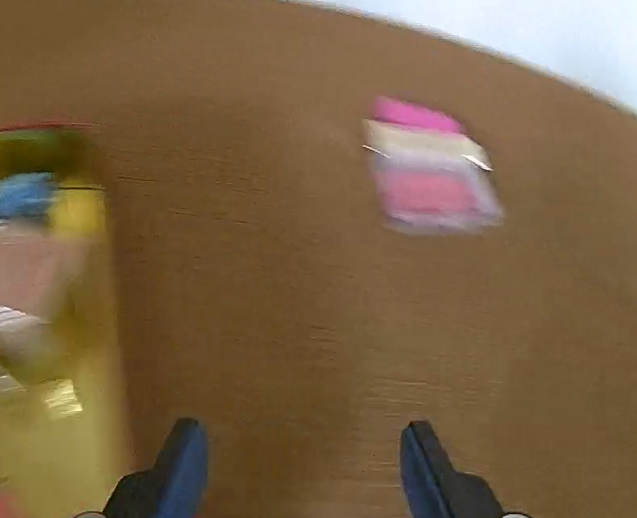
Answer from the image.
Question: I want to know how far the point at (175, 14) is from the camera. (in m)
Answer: 0.393 meters.

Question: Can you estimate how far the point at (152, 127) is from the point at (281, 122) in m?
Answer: 0.087 meters.

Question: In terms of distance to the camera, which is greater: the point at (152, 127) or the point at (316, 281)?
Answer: The point at (152, 127).

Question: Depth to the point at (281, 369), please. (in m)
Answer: 0.220 meters.

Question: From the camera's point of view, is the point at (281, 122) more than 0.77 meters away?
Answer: No.

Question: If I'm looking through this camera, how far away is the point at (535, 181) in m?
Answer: 0.368 meters.

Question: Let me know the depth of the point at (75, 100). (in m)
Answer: 0.297 meters.

